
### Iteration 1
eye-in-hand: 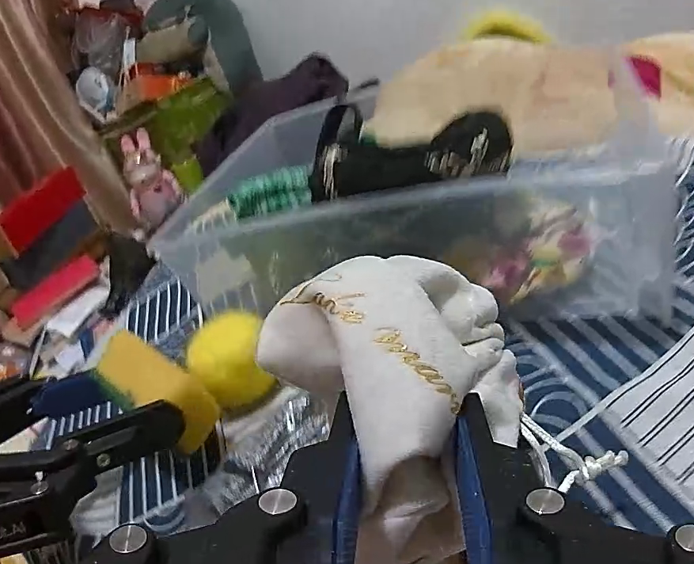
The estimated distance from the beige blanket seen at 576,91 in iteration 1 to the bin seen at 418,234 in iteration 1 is 56.1 cm.

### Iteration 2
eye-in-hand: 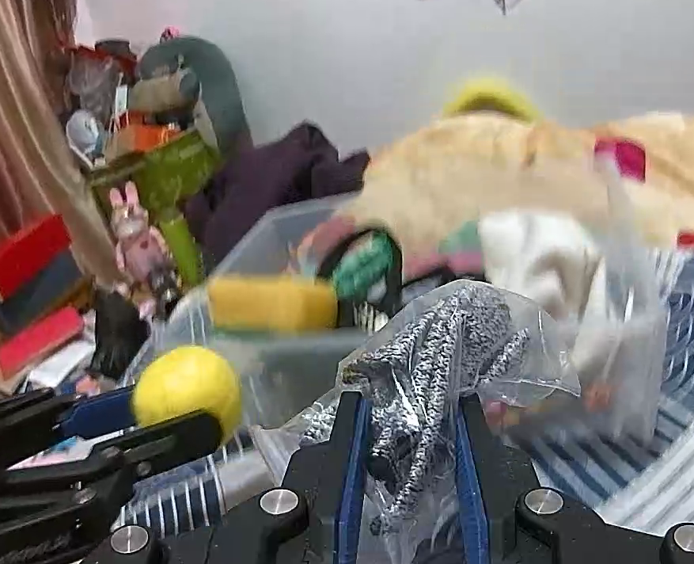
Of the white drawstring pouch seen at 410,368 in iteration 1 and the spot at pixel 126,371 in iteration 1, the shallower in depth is the white drawstring pouch seen at 410,368 in iteration 1.
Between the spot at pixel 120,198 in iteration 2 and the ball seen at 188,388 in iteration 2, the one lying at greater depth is the spot at pixel 120,198 in iteration 2.
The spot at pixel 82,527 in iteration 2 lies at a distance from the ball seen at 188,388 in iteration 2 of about 7.8 cm.
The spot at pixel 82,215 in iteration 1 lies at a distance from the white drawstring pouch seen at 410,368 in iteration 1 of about 126.8 cm.
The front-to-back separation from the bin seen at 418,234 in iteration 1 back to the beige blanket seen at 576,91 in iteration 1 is 40.9 cm.
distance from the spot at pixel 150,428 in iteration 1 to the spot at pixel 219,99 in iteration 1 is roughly 171.7 cm
